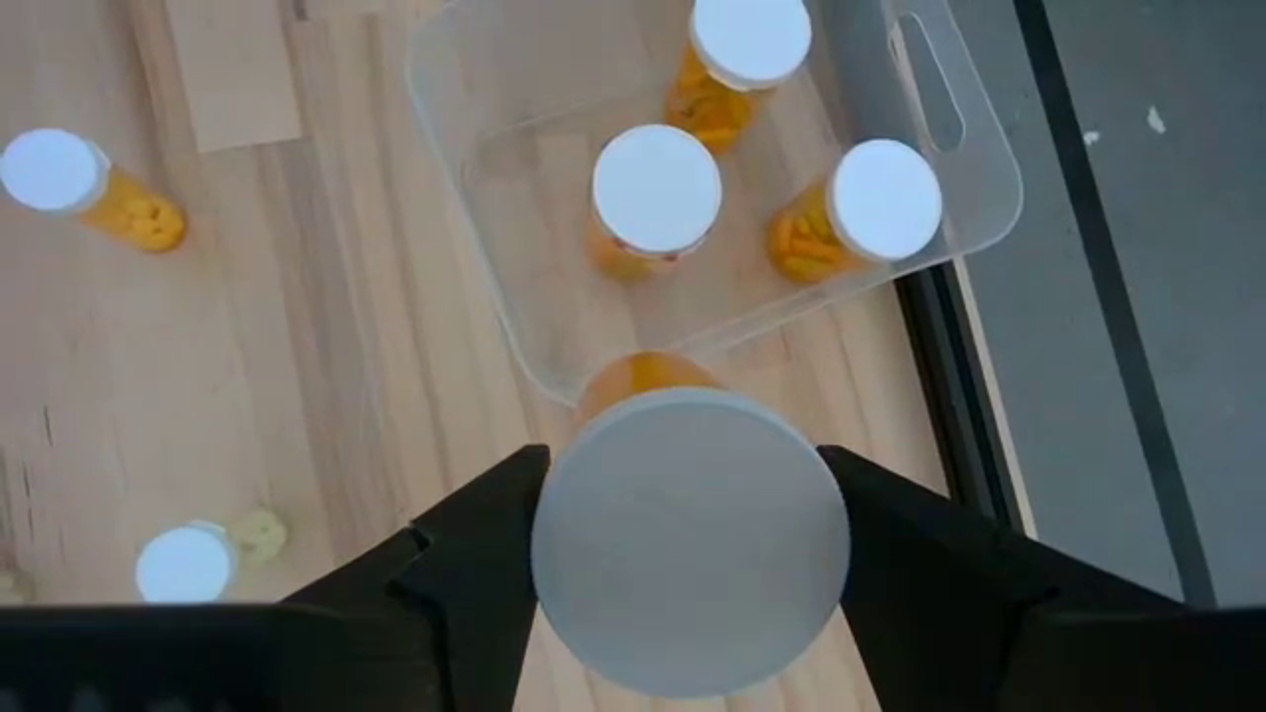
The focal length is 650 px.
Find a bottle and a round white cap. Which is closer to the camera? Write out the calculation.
Bottle: at (64, 180), depth ≈ 19.8 cm
Round white cap: at (693, 525), depth ≈ 8.5 cm
Compare the depths: 8.5 < 19.8
Closer to the camera: round white cap
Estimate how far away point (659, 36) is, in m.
0.302
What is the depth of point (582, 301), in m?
0.285
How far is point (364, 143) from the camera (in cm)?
27.5
